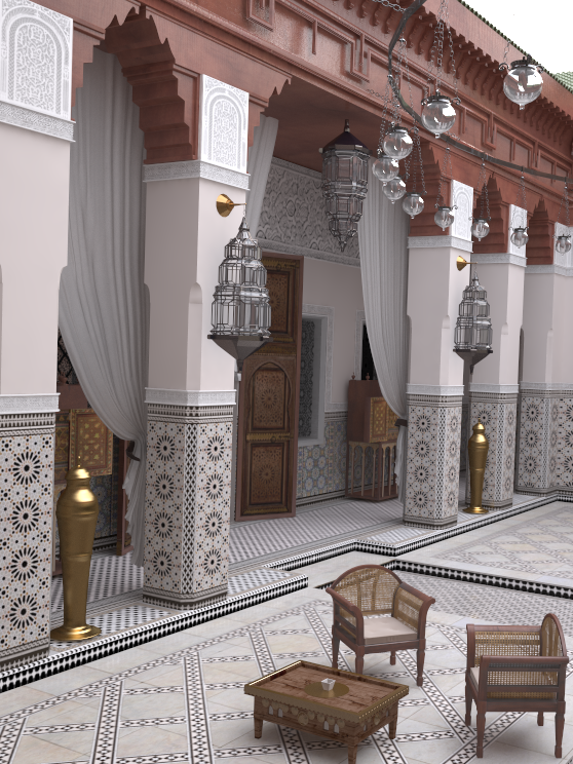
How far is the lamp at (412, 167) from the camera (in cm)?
330.1
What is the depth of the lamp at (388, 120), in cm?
268.0
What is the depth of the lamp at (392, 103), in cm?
237.0
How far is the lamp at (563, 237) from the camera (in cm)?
429.7
